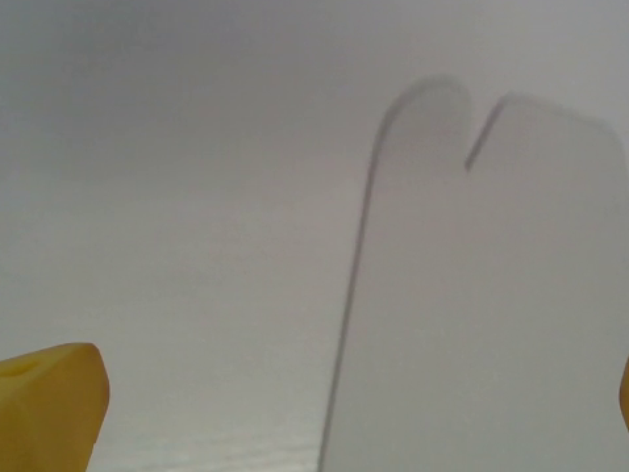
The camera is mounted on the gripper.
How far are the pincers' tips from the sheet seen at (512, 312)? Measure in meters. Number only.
0.152
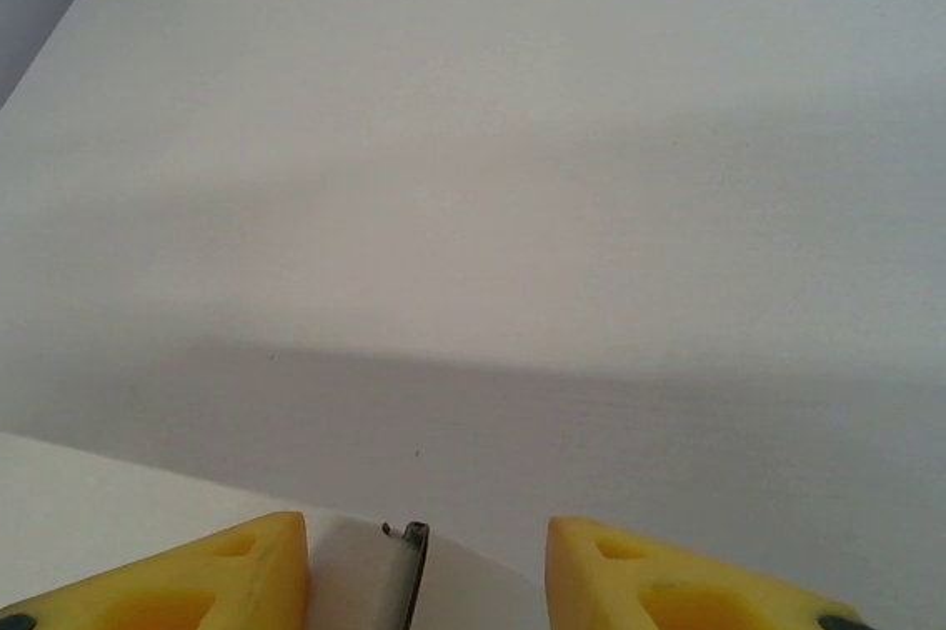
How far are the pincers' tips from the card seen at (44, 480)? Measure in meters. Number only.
0.085
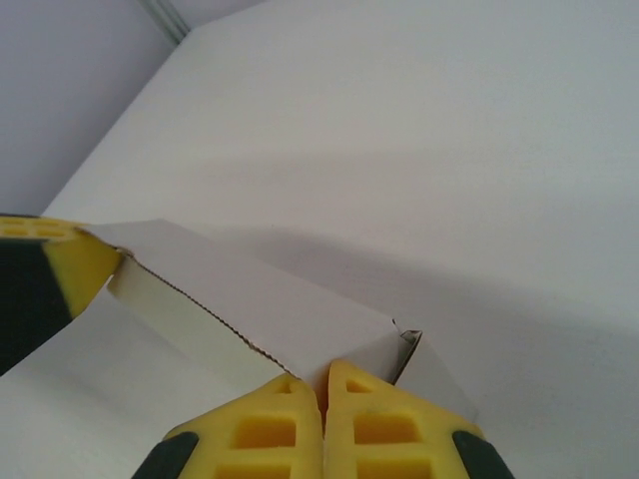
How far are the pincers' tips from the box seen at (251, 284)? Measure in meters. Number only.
0.056
